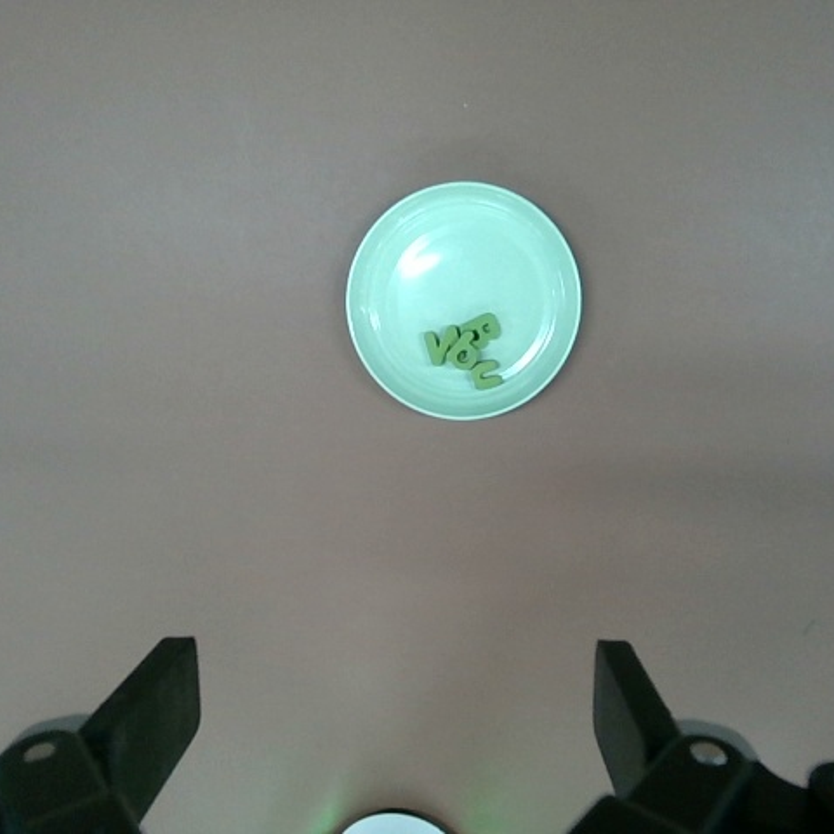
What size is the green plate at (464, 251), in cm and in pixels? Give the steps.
Physical size ≈ 19.9 cm
Edge pixels: (463, 183), (463, 419)
Size in the image = 419 - 183 = 236 px
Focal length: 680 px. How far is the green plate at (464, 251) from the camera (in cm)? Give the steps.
Depth = focal length * physical size / size in the image = 680 * 19.9 / 236 = 57.3 cm
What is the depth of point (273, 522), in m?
0.65
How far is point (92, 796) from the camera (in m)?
0.09
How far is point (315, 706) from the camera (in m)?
0.69
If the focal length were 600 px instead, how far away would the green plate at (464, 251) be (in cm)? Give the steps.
Depth = focal length * physical size / size in the image = 600 * 19.9 / 236 = 50.6 cm
